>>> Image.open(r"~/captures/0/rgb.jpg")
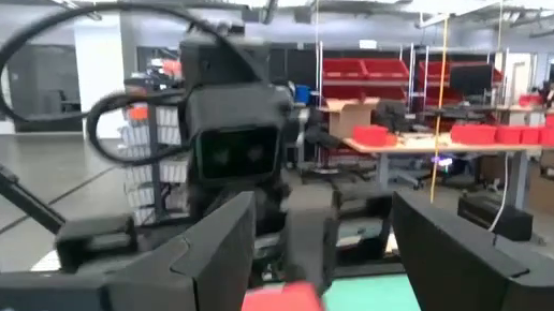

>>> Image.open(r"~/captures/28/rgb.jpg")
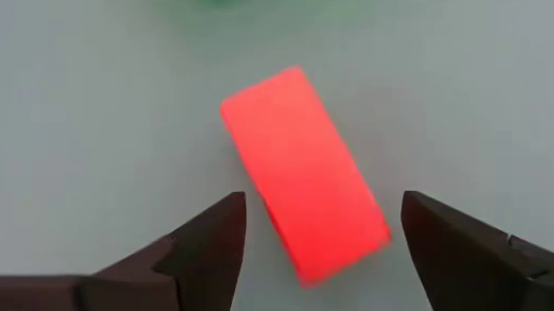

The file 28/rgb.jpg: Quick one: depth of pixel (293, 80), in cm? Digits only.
11
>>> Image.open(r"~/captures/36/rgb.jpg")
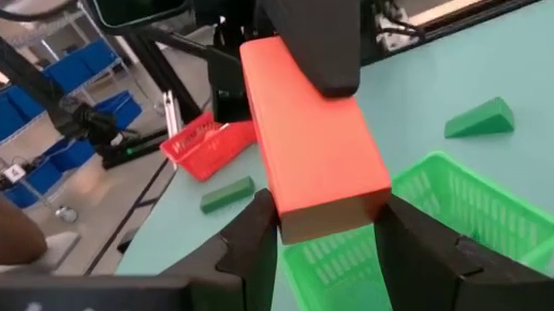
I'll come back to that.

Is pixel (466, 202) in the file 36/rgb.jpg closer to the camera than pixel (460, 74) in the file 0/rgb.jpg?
yes
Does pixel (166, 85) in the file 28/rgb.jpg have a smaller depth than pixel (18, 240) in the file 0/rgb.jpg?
yes
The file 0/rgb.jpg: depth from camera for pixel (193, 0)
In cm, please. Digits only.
438
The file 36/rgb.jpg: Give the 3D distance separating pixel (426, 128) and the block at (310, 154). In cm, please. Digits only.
33
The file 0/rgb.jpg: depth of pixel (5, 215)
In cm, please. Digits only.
299
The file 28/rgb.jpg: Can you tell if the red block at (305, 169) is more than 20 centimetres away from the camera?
no
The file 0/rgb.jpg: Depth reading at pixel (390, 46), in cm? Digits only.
397
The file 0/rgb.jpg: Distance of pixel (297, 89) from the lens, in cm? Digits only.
386
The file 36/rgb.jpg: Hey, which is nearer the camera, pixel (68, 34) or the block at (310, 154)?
block at (310, 154)
